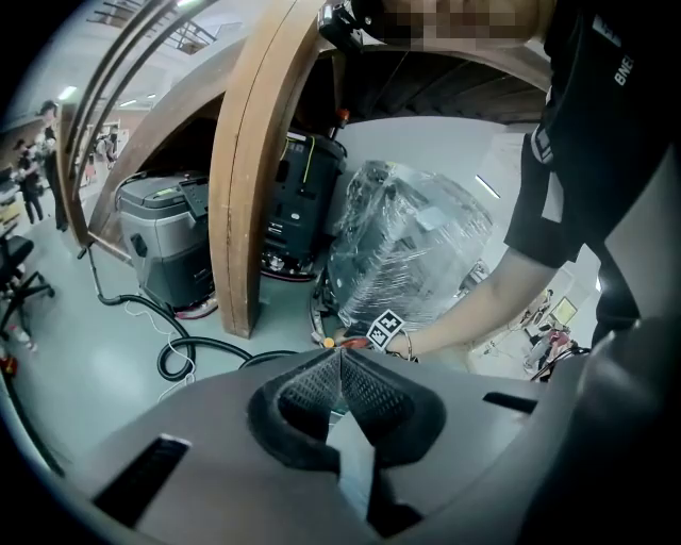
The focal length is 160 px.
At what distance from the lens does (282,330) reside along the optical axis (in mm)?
968

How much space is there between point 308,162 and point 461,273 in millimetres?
1072

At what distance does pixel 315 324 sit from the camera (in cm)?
100.8

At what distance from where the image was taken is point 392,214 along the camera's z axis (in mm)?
601

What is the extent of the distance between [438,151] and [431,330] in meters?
2.09

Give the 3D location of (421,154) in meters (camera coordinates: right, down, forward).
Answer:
(0.937, -1.302, 1.487)

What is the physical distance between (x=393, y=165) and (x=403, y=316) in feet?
2.46

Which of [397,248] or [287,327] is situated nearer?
[397,248]

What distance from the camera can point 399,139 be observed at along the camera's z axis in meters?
1.40

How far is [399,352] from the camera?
394 mm

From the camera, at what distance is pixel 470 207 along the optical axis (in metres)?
0.53

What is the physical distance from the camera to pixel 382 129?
52.87 inches

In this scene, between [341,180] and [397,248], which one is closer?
[397,248]

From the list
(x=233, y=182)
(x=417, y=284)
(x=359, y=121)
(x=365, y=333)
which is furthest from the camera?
(x=359, y=121)

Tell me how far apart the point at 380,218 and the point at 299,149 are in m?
0.66

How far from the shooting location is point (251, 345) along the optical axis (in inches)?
32.00

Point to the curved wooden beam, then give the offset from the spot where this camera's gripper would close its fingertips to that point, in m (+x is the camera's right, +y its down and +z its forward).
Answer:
(250, 160), offset (-0.237, -0.337, 0.230)

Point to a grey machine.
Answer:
(165, 240)

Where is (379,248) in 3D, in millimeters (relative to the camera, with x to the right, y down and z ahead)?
(168, -89, 663)
